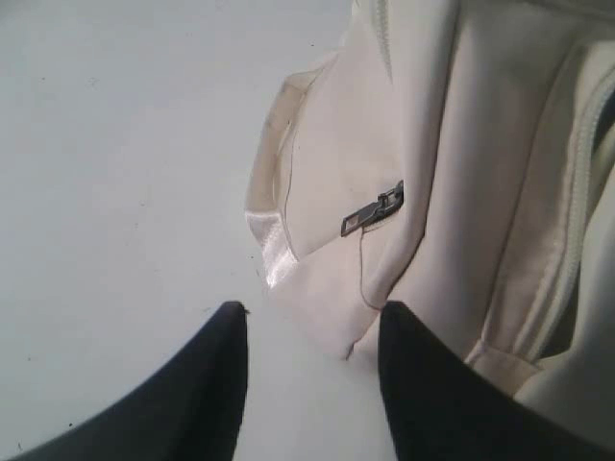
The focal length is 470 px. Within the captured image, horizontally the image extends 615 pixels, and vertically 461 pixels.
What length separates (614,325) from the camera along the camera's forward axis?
0.120m

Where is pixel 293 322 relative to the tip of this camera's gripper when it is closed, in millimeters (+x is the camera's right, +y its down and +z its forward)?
(-8, 23, 109)

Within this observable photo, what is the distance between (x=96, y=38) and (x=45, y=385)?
39.0 cm

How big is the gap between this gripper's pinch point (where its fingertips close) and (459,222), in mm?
53

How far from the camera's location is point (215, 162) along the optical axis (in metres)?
0.330

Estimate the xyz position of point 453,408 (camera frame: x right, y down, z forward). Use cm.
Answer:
(2.2, 3.0, 7.2)

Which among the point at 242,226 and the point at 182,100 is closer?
the point at 242,226

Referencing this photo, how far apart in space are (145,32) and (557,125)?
470mm

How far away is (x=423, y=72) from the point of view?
12.9 centimetres

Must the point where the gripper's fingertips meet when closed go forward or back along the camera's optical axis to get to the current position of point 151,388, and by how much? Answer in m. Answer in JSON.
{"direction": "back", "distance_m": 0.041}

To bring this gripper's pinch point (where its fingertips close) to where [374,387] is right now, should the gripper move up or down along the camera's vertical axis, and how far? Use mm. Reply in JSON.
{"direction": "down", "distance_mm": 45}

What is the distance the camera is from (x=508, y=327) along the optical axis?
0.472 ft

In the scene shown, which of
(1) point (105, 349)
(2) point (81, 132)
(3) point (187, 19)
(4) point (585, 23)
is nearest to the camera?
(4) point (585, 23)

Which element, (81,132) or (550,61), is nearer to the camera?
(550,61)

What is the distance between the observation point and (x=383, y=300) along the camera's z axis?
0.554ft

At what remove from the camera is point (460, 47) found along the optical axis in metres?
0.124

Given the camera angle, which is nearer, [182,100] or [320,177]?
[320,177]

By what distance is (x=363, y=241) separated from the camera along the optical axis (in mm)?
189

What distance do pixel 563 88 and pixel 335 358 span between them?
141 millimetres

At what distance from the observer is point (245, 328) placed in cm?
11.3

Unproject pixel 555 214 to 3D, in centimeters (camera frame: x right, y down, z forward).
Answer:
(6.9, 0.1, 13.3)

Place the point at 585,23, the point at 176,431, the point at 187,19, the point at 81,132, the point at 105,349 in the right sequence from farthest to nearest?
1. the point at 187,19
2. the point at 81,132
3. the point at 105,349
4. the point at 585,23
5. the point at 176,431

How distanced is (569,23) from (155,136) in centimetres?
29.9

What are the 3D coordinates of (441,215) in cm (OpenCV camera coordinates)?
(3.9, 0.2, 13.5)

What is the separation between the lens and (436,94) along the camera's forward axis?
13.0cm

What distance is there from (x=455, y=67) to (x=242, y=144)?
0.766ft

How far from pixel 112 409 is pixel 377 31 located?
119mm
